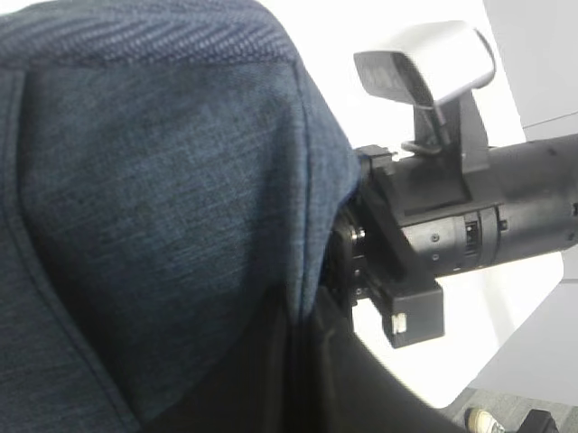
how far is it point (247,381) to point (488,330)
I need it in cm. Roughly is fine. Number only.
57
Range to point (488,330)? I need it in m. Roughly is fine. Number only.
0.56
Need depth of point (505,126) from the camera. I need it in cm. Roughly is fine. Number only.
68
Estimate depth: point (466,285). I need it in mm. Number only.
550
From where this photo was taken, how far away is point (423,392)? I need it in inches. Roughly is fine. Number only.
19
